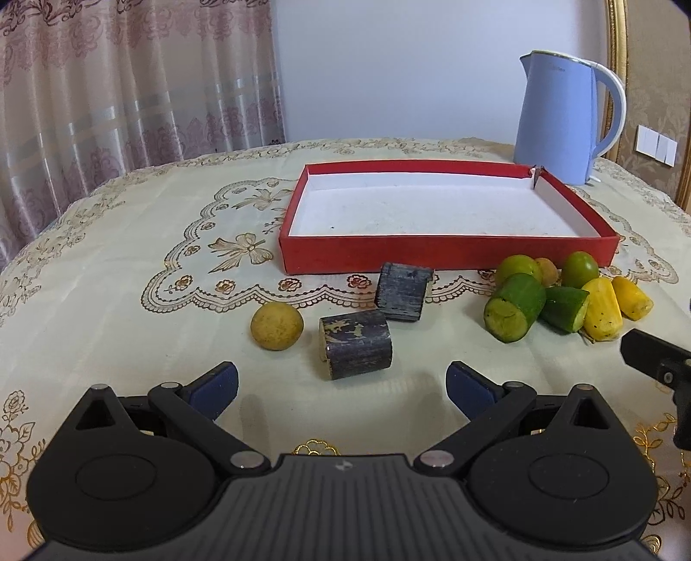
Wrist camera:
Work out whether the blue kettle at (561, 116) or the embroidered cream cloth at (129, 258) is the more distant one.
the blue kettle
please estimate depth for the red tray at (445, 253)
24 centimetres
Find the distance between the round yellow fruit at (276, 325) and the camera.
18 centimetres
